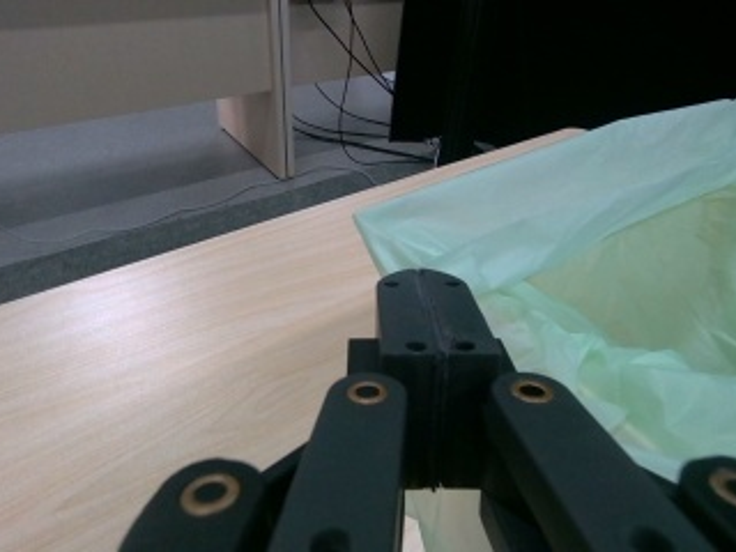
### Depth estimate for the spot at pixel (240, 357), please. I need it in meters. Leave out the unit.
0.308

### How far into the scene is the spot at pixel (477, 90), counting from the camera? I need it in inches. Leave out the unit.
58.3

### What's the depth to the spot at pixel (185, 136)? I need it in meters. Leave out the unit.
2.041

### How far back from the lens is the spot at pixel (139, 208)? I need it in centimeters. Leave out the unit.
161.1

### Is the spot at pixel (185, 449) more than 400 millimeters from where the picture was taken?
no

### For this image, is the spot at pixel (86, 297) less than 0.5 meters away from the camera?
yes

